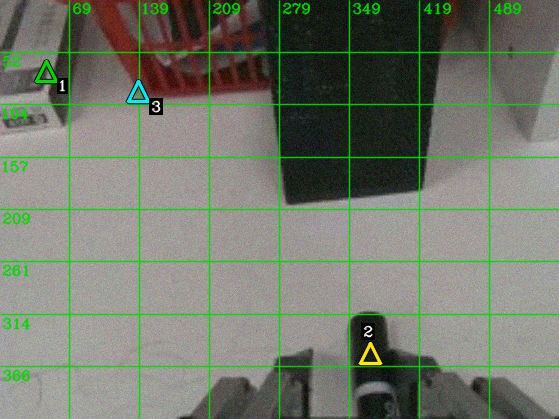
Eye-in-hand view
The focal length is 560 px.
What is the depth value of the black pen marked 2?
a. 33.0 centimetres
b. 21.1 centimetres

b

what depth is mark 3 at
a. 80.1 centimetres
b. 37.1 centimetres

b

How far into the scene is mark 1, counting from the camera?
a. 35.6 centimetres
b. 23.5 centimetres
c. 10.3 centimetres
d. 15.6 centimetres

a

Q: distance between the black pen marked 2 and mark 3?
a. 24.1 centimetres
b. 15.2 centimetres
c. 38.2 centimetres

a

